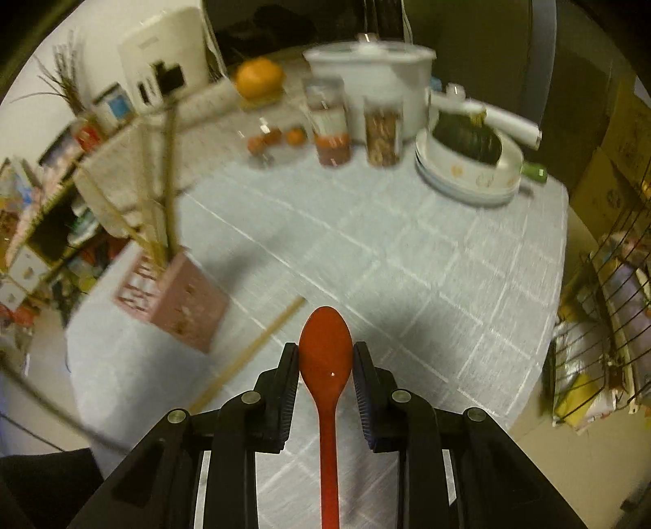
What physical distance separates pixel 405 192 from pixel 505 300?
19.9cm

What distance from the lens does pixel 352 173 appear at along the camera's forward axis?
36.2 centimetres

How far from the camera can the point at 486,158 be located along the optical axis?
240mm

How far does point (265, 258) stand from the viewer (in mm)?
302

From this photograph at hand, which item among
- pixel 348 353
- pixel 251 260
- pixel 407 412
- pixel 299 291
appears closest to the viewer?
pixel 407 412

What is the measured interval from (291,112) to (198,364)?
1.335 feet

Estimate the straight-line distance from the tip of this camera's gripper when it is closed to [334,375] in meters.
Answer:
0.021

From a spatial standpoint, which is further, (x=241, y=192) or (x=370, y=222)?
(x=241, y=192)

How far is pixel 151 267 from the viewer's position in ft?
0.727

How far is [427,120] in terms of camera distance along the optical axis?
1.208 feet

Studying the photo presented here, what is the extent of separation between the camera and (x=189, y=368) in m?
0.242

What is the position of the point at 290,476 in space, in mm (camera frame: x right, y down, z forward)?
(-33, 173, 178)

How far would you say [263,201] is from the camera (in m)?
0.358

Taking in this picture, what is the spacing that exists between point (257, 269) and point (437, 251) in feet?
0.706

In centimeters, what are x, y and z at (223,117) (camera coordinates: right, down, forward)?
(-26.6, -43.4, 49.7)

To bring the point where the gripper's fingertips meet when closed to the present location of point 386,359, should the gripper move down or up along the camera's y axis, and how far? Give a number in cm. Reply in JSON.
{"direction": "down", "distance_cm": 3.3}

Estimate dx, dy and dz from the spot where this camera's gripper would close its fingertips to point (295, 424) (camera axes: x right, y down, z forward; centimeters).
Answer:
(-3.0, 9.0, 7.4)

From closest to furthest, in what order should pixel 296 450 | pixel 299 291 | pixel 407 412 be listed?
pixel 407 412 → pixel 296 450 → pixel 299 291

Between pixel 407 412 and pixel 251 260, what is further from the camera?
pixel 251 260

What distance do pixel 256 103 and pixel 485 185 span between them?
1.179 feet

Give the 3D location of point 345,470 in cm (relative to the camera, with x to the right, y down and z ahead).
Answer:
(1.6, 16.1, 17.6)

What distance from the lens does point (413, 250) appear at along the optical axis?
0.277 metres

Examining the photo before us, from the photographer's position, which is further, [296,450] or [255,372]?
[255,372]

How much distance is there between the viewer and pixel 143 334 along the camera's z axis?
27.2 centimetres

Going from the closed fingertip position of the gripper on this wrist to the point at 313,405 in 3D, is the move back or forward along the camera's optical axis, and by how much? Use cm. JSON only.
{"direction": "forward", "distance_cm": 8.1}

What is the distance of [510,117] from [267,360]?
49.4 centimetres

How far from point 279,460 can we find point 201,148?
70.4 cm
